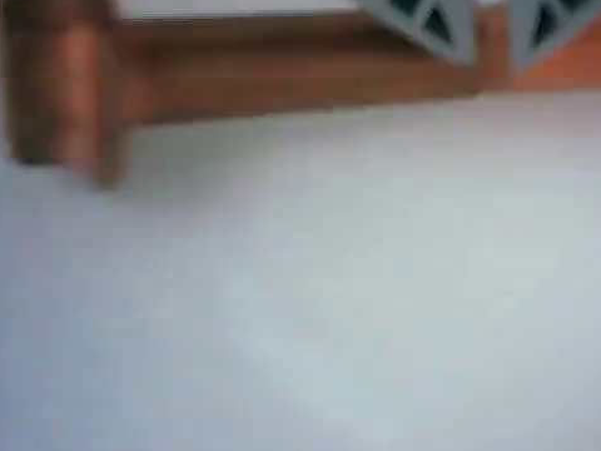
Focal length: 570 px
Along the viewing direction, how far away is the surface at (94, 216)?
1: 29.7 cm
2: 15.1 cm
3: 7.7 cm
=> 2
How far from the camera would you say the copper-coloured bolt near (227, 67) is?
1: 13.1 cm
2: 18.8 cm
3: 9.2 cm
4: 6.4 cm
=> 3
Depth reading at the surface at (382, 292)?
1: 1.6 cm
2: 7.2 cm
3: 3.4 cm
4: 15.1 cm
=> 4
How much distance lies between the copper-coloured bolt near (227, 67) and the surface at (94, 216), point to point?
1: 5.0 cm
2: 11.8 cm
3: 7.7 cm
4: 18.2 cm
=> 3
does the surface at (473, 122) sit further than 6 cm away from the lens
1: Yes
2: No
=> 1
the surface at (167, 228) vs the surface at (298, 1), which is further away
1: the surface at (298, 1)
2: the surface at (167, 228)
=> 2
